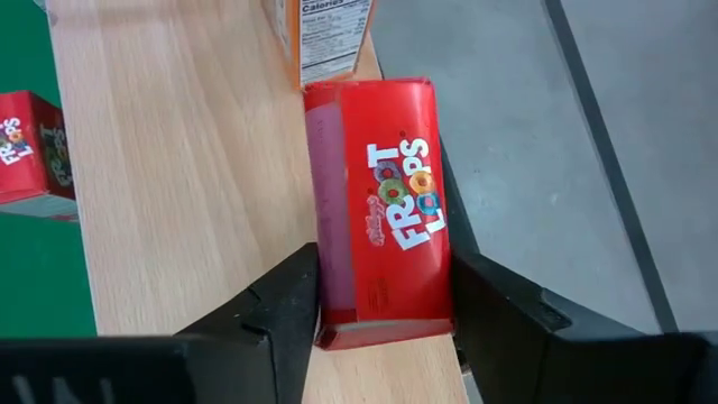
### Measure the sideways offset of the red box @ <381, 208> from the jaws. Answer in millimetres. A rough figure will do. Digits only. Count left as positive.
4

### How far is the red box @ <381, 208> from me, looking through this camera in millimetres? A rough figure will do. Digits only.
94

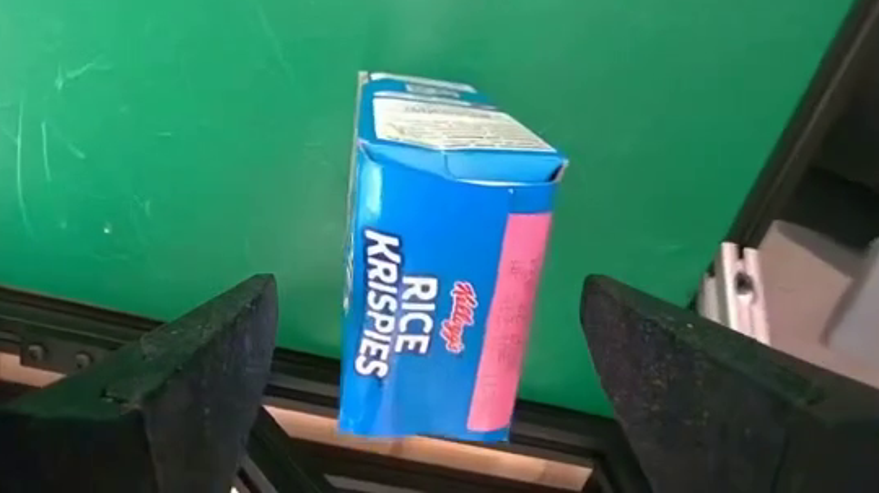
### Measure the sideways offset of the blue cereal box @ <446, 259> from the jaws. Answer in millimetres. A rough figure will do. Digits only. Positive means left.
-2

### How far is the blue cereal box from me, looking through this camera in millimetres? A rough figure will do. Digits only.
100

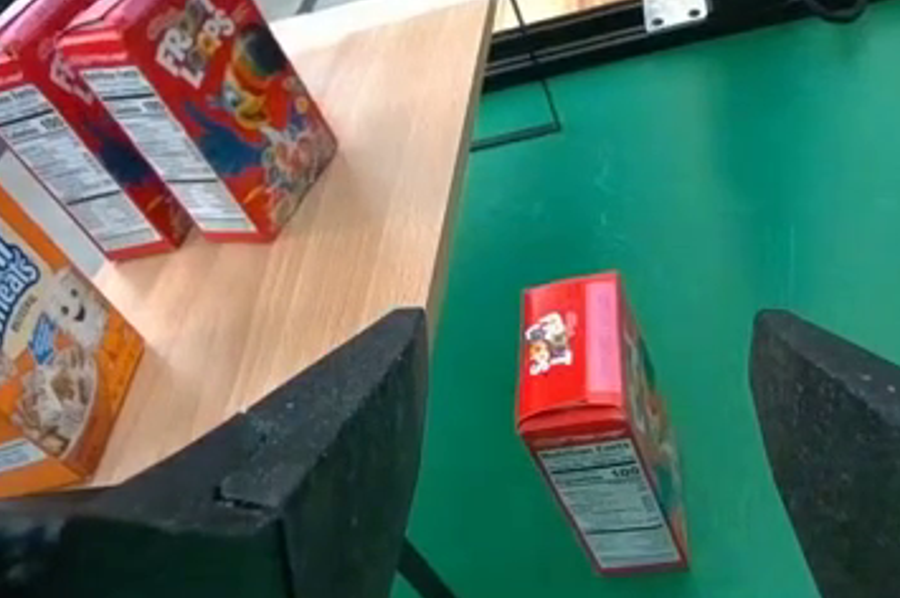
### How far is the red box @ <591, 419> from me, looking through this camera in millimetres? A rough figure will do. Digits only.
294

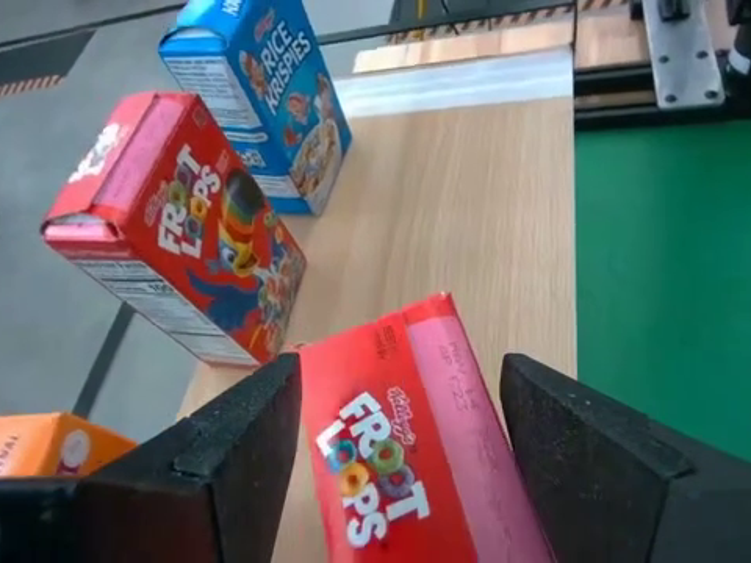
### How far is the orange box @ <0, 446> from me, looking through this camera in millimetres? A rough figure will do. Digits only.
133

